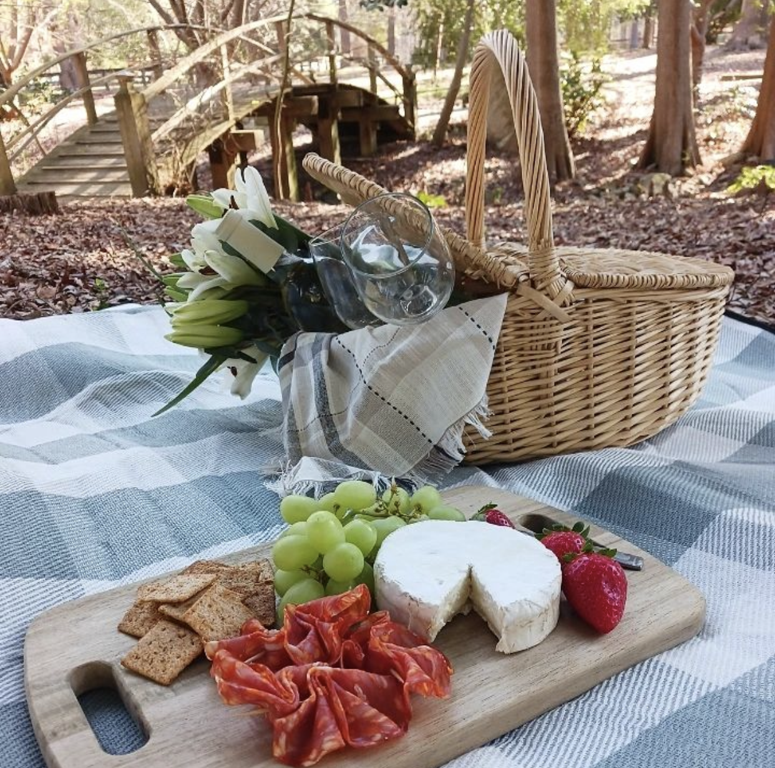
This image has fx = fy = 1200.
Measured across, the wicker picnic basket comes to 376 millimetres.
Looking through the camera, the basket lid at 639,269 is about 1121 millimetres away.
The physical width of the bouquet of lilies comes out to 204 millimetres.
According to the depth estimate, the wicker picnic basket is 1045 millimetres from the camera.
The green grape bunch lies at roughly 838 millimetres from the camera.
